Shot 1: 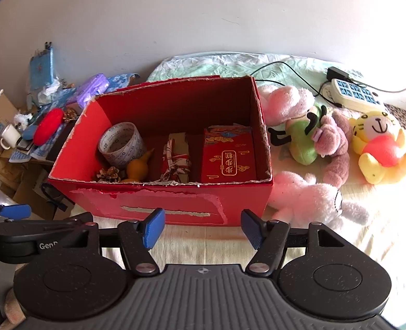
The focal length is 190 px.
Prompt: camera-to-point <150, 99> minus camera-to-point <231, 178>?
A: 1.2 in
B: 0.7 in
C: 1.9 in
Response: C

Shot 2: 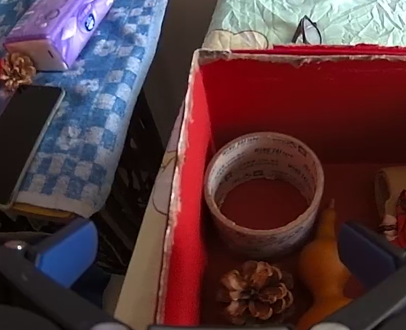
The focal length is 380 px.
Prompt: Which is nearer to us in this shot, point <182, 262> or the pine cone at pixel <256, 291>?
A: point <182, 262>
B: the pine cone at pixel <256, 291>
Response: A

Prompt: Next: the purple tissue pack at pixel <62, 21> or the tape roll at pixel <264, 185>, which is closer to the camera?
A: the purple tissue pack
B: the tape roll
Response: B

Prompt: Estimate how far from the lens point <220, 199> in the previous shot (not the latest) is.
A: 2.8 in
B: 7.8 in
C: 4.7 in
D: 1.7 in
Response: B

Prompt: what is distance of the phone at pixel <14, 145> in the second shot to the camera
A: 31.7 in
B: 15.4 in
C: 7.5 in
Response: B

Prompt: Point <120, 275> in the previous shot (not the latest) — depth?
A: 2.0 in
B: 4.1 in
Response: A

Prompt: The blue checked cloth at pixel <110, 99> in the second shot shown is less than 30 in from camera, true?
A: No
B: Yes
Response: B

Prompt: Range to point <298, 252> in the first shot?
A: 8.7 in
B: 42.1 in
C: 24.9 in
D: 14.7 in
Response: A

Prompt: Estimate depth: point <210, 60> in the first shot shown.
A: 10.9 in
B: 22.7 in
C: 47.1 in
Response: B

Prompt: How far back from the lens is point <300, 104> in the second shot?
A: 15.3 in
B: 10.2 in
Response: B

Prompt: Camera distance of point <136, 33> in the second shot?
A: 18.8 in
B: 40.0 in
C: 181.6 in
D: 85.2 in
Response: A

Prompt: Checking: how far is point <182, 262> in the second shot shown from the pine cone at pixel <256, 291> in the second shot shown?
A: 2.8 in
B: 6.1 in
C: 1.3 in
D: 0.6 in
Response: A

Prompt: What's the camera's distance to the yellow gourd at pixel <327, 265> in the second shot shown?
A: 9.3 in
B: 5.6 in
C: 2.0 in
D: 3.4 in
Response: A

